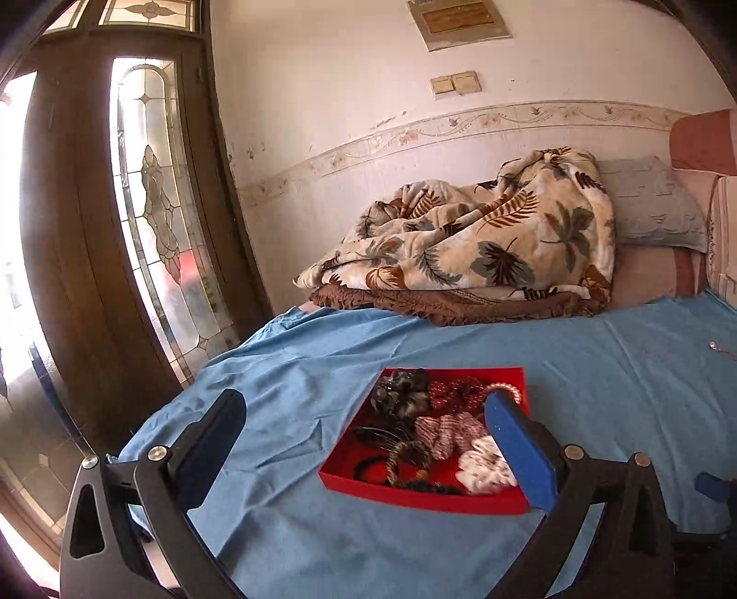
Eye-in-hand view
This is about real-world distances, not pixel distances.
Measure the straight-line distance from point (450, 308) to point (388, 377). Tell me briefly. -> The distance from point (450, 308) to point (388, 377) is 29.4 cm.
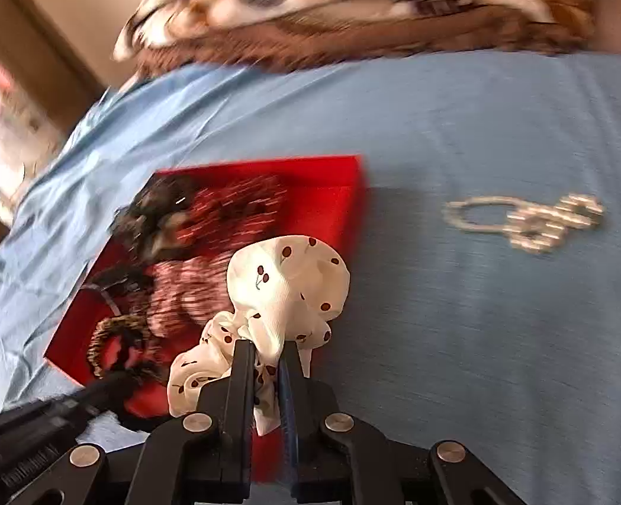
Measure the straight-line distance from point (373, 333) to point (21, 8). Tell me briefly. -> The distance from point (373, 333) to point (21, 8) is 135.1 cm.
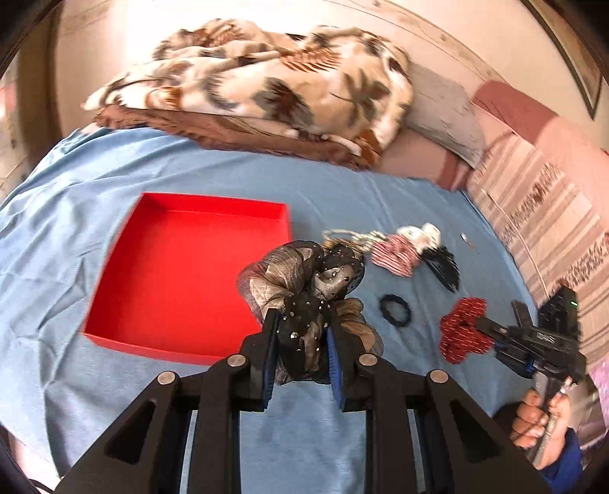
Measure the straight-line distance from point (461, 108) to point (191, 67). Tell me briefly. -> The distance from point (461, 108) to point (191, 67) is 83.2 cm.
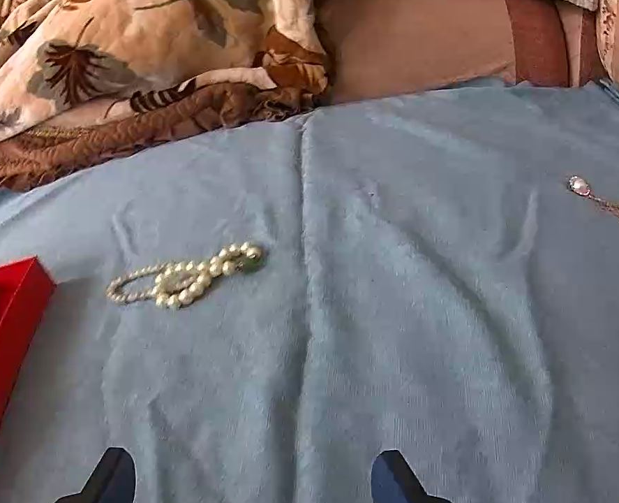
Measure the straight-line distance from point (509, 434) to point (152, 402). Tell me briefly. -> The distance from point (509, 434) to point (152, 402) is 20.0 cm.
